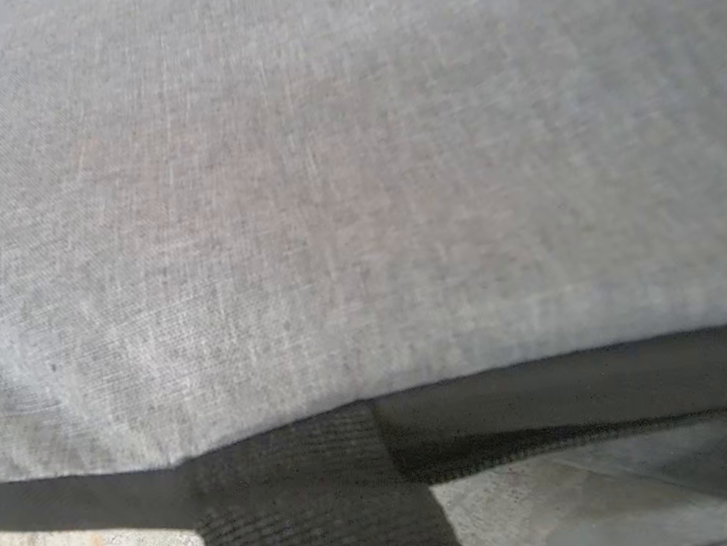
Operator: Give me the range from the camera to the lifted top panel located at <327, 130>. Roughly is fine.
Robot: 11 centimetres
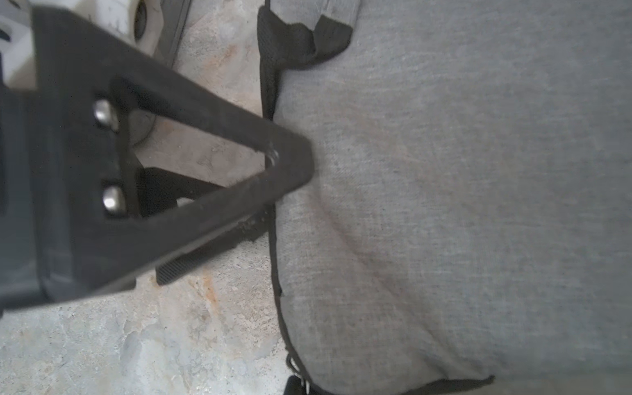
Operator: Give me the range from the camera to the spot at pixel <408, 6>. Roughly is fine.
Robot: 15 centimetres
